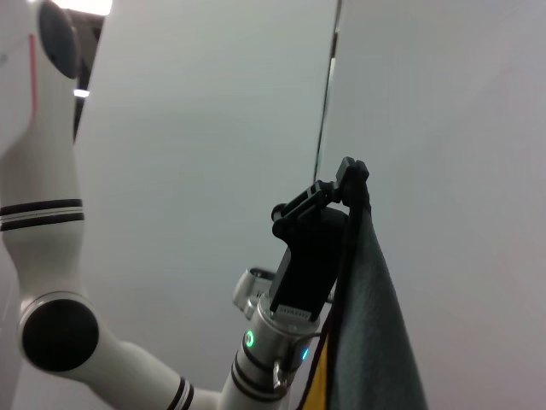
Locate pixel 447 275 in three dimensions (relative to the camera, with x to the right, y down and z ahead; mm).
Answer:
(258, 105, 796)

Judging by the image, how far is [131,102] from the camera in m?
0.844

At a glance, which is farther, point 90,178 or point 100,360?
point 90,178

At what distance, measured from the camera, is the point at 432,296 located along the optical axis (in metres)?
0.786

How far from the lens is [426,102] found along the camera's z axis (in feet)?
2.795

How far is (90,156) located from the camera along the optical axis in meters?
0.819

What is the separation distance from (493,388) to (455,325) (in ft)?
0.339

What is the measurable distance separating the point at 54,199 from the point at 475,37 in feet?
2.384

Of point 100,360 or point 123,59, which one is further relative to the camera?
point 123,59

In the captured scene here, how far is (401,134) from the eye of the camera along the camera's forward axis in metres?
0.840

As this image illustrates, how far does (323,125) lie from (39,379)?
1.880ft

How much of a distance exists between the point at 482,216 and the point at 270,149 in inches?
13.81

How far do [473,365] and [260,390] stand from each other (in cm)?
40.1

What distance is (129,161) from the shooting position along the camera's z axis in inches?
32.30

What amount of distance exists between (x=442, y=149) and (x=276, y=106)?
27.7 cm

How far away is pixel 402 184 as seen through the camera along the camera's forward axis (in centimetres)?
82.2

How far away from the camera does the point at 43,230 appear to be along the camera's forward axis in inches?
18.19

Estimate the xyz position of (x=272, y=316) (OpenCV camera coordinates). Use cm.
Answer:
(-0.6, 10.3, 48.5)

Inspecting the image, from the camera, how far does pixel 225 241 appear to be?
79.3 cm

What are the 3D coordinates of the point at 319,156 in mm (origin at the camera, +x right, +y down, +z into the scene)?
(65, -80, 831)
